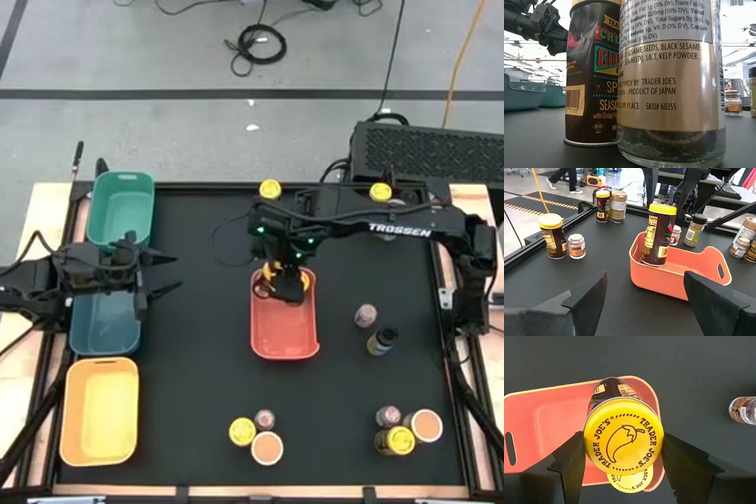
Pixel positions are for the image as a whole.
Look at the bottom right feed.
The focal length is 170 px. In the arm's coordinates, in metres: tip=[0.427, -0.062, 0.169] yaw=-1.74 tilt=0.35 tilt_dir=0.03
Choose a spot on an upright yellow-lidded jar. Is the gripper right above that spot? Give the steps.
Upright yellow-lidded jar: at (623, 442)
Going straight down, the gripper lands at: (624, 440)
Offset right in the picture ≈ 0.000 m
Offset up in the picture ≈ 0.002 m
Picture right, in the arm's axes = (cos(yaw), sin(yaw)) = (cos(-1.74), sin(-1.74)) = (-0.168, -0.986)
Picture up, in the arm's axes = (-sin(yaw), cos(yaw)) = (0.986, -0.168)
Move = offset right × picture right + offset up × picture up = 0.000 × (-0.168, -0.986) + 0.002 × (0.986, -0.168) = (0.002, 0.000) m
New position = tip + move = (0.427, -0.062) + (0.002, 0.000) = (0.429, -0.062) m
Length of the move = √(0.002² + 0.000²) = 0.002 m
Lined up (within 0.02 m)? 0.002 < 0.02, so yes
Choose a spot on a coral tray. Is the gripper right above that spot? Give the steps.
Coral tray: at (546, 422)
Going straight down, the gripper lands at: (624, 440)
Offset right in the picture ≈ -0.129 m
Offset up in the picture ≈ -0.002 m
Picture right, in the arm's axes = (cos(yaw), sin(yaw)) = (cos(-1.74), sin(-1.74)) = (-0.168, -0.986)
Picture up, in the arm's axes = (-sin(yaw), cos(yaw)) = (0.986, -0.168)
Move = offset right × picture right + offset up × picture up = -0.129 × (-0.168, -0.986) + (-0.002) × (0.986, -0.168) = (0.020, 0.128) m
New position = tip + move = (0.427, -0.062) + (0.020, 0.128) = (0.447, 0.066) m
Length of the move = √(0.020² + 0.128²) = 0.130 m
Lined up (within 0.02 m)? 0.130 ≥ 0.02, so no
